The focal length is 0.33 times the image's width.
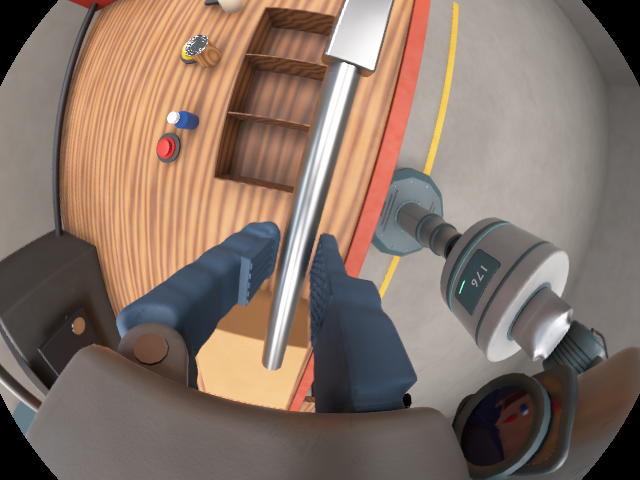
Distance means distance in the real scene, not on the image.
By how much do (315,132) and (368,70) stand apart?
4.7 centimetres

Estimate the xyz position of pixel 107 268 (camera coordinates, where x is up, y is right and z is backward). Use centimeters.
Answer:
(-9.5, -71.0, -45.7)

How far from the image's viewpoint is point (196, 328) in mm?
60

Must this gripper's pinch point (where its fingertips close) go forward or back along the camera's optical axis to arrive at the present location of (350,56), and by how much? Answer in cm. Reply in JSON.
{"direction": "back", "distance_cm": 6.3}

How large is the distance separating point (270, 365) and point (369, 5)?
27.5 cm

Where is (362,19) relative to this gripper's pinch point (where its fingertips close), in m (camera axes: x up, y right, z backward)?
(0.131, 0.028, 0.073)

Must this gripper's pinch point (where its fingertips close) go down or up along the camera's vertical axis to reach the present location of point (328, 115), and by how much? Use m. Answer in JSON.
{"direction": "up", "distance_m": 0.073}

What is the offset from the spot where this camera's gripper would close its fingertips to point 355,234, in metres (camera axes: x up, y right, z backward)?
(0.020, 0.077, -0.293)

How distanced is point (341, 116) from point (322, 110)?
0.034 ft

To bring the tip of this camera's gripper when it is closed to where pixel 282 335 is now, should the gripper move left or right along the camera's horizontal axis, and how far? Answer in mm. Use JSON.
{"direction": "left", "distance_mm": 24}

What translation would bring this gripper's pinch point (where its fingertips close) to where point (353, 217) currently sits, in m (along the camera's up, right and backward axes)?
(0.056, 0.074, -0.294)

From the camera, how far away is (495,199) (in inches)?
51.01

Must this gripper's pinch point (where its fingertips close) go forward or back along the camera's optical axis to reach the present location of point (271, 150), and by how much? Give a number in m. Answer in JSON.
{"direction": "forward", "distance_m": 0.235}

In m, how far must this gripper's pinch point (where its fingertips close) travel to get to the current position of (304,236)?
0.026

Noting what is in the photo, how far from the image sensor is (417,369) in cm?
200.0

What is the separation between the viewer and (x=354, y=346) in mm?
52

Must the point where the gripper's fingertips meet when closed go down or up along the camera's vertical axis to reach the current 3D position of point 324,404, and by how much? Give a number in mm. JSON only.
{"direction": "down", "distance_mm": 43}

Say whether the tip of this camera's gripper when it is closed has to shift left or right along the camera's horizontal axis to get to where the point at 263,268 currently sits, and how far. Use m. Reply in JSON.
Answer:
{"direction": "left", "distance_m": 0.026}

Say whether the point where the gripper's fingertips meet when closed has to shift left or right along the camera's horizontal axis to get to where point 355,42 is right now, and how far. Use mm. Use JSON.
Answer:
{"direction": "right", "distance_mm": 23}

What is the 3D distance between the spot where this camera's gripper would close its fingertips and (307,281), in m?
0.357
